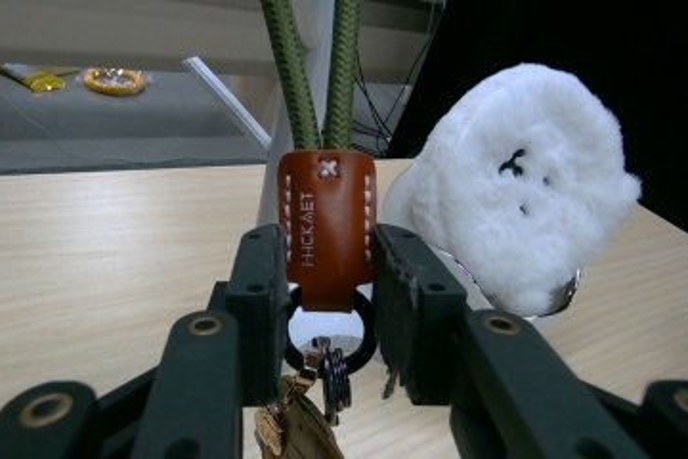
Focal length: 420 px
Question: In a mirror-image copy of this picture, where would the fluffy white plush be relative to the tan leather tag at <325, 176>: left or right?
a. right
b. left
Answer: b

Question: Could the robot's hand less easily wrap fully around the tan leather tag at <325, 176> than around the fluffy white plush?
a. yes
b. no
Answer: b

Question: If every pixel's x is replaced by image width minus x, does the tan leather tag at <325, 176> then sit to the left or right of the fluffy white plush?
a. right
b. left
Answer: a

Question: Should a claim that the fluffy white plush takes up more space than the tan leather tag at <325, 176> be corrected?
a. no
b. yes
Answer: a

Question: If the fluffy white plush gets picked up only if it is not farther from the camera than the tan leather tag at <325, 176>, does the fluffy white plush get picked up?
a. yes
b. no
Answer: b

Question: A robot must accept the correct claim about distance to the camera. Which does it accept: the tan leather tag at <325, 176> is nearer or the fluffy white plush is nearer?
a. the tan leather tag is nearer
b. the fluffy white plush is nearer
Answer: a

